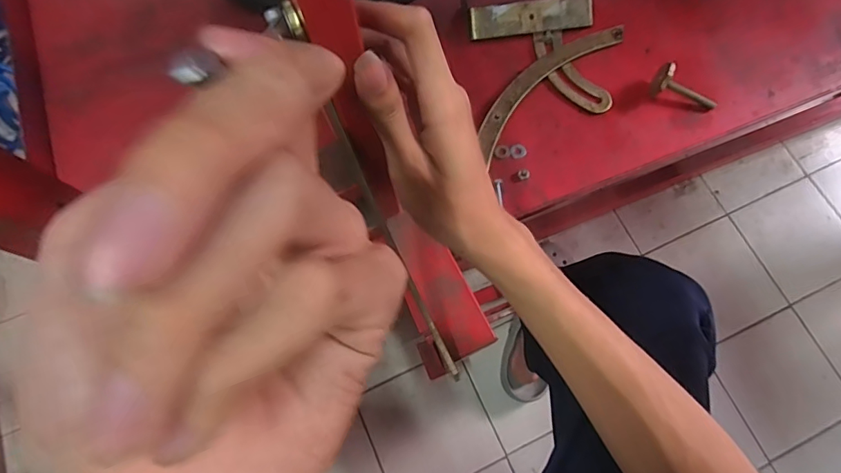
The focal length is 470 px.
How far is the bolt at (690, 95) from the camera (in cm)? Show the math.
Endpoints: (663, 65), (710, 111)
True size ~ 6.3 cm
Size in pixels = sqrt((710 - 663)**2 + (111 - 65)**2) = 66 px
Distance from the camera = focal length * true size / size in pixels = 470 * 6.3 / 66 = 44.9 cm
